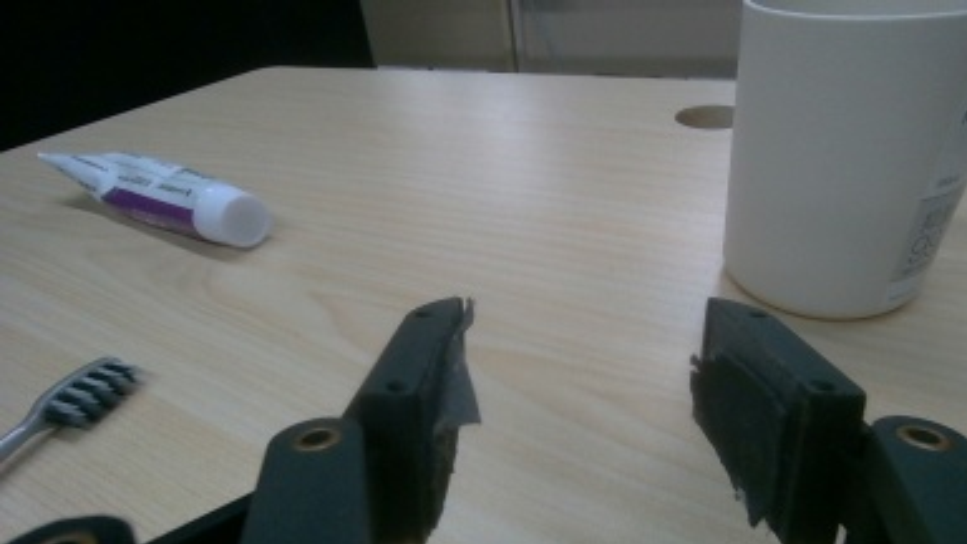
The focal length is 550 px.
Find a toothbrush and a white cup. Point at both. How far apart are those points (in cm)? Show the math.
Toothbrush: at (76, 404), depth ~ 18.5 cm
White cup: at (877, 76), depth ~ 13.8 cm
Gap across the image ~ 26.0 cm
Depth gap = 18.5 - 13.8 = 4.7 cm
Distance = sqrt(gap across the image**2 + depth gap**2) = sqrt(26.0**2 + 4.7**2) = 26.4 cm
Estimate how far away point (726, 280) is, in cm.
20.2
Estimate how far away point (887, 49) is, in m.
0.134
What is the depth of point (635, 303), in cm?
19.8
